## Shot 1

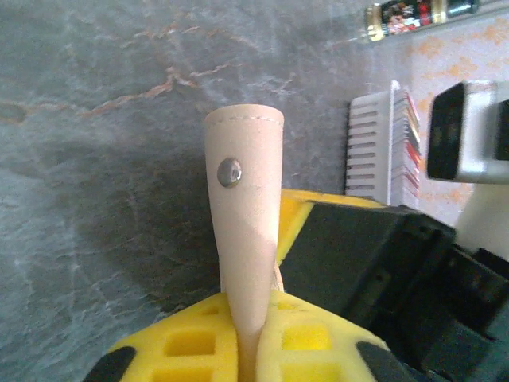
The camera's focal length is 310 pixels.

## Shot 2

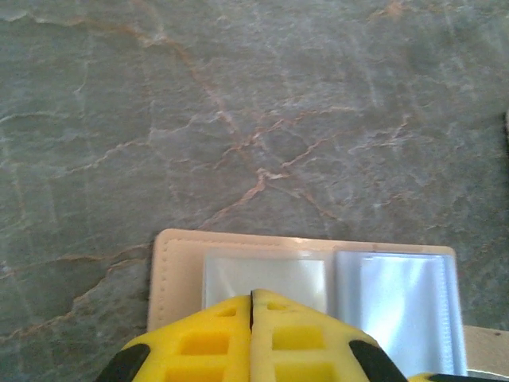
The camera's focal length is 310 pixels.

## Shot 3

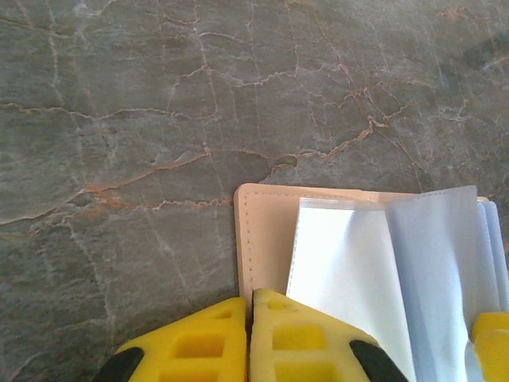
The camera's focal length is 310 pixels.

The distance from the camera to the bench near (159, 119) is 96 millimeters.
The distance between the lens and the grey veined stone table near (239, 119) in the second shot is 129 millimeters.
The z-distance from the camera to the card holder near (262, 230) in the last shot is 105 millimeters.
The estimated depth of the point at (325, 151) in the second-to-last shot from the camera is 148 millimeters.
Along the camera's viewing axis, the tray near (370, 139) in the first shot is 278 millimeters out.
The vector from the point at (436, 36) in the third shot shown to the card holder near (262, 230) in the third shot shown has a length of 196 millimeters.
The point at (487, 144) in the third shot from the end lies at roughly 113 millimeters from the camera.
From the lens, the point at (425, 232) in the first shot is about 118 millimeters away.
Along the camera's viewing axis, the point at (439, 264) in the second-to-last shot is 168 millimeters out.
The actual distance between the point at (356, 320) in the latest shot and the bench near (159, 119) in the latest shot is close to 100 millimeters.
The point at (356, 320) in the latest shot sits 116 millimeters from the camera.
